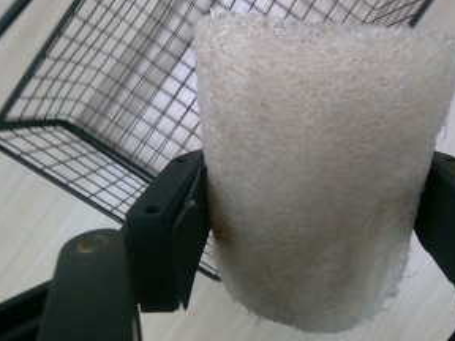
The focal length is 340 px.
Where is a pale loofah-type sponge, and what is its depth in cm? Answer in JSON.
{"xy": [316, 168], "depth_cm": 6.9}
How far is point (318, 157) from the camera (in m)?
0.068
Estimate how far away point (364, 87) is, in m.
0.063
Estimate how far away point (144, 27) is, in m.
0.244
